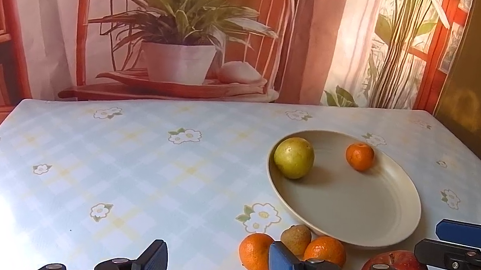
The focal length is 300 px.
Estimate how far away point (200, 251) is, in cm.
26.8
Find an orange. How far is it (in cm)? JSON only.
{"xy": [254, 247], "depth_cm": 23.8}
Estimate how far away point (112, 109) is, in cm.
44.7
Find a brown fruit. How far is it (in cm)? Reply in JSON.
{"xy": [297, 236], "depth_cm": 26.1}
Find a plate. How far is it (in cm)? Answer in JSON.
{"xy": [371, 209], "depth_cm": 31.8}
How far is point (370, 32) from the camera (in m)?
0.545
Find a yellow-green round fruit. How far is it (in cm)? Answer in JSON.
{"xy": [295, 153], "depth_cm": 32.3}
